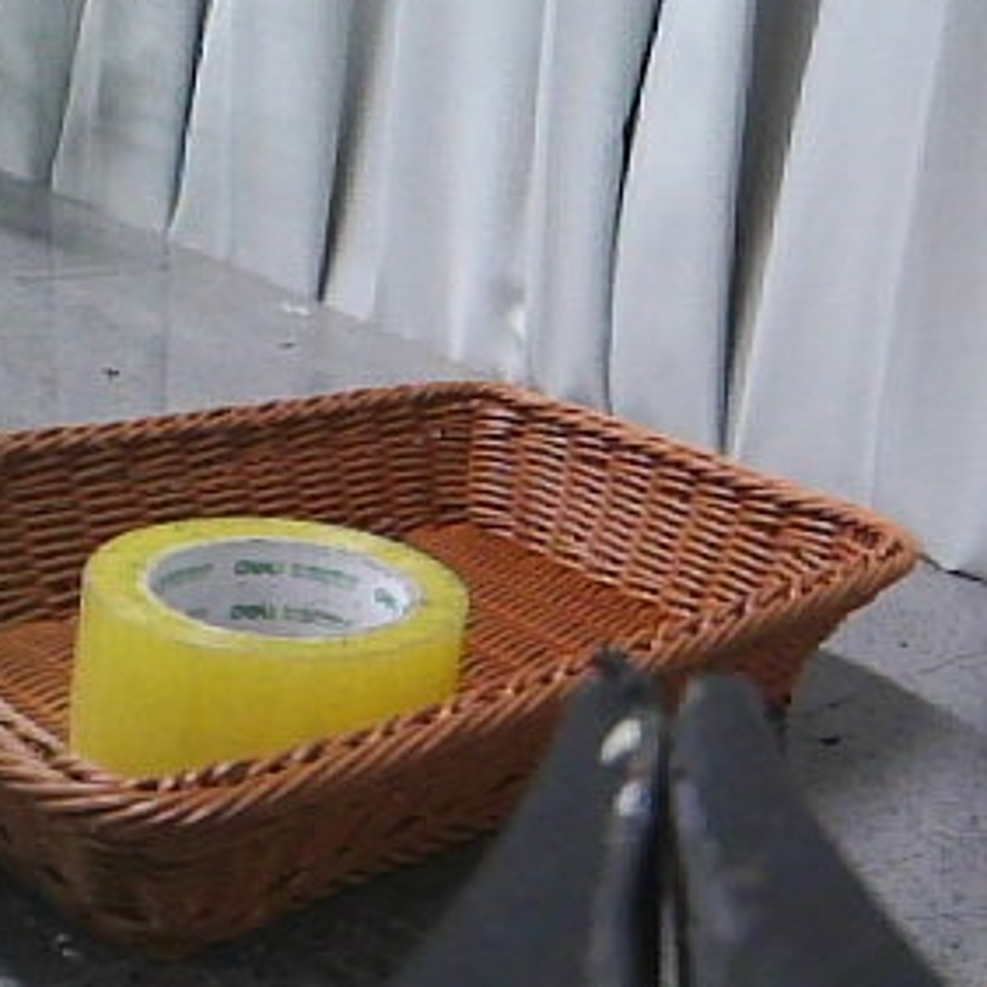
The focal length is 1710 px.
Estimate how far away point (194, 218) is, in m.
1.20
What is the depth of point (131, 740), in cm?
45.9
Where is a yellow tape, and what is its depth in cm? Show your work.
Location: (236, 638)
Edges: (78, 647), (460, 647)
Span in pixels = 460 − 78 = 382 px
True span ≈ 10.4 cm
Depth = focal length × true span / span in pixels = 1710 × 10.4 / 382 = 46.6 cm
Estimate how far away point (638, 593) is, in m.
0.67
